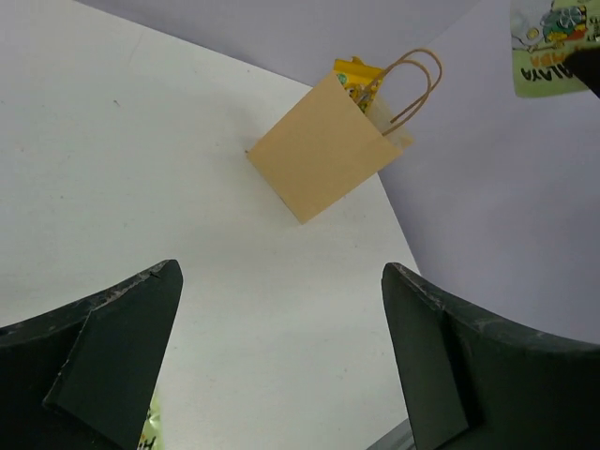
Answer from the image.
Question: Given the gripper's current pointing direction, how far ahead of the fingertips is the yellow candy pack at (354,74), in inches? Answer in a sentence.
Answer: To be level with the yellow candy pack at (354,74), the gripper must still advance 14.8 inches.

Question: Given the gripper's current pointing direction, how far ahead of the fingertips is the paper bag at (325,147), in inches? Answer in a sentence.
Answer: To be level with the paper bag at (325,147), the gripper must still advance 13.4 inches.

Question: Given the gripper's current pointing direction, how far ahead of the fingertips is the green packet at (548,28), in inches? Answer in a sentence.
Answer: To be level with the green packet at (548,28), the gripper must still advance 11.4 inches.

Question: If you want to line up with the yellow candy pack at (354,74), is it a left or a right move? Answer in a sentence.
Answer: Horizontally, the yellow candy pack at (354,74) is offset from the gripper to the right.

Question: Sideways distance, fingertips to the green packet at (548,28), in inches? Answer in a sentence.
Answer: Taken left-right from the claw, the green packet at (548,28) is located 9.8 inches right.

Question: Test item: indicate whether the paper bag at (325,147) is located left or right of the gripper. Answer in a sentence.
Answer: Relative to the end effector, the paper bag at (325,147) falls on the right.

